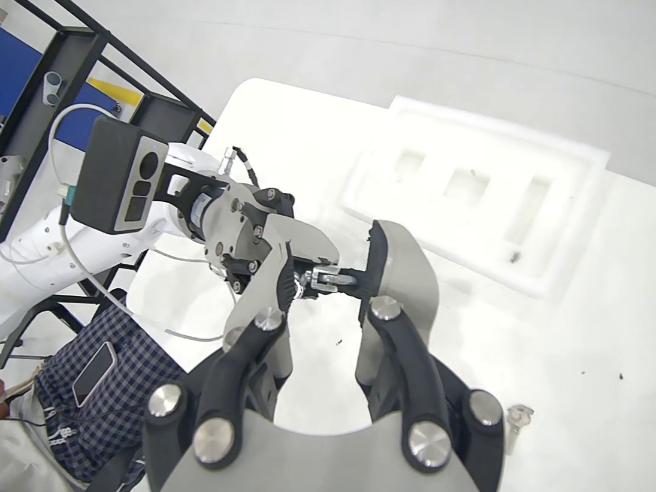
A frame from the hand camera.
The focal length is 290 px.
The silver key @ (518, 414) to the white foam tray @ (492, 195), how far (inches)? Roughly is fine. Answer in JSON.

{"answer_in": 12}

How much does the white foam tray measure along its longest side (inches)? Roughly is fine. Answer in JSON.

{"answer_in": 12}

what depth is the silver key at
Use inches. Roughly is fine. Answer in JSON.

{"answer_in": 14}

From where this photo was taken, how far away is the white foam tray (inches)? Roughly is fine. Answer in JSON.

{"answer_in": 15}

